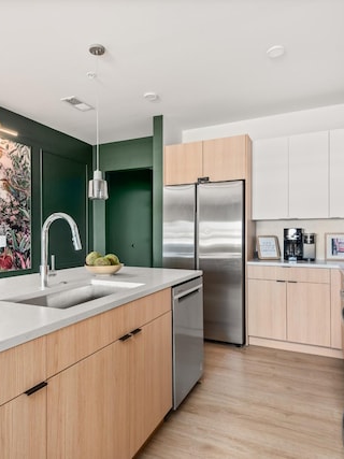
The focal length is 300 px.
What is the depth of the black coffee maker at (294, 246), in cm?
347.1
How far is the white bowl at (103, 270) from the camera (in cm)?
206.1
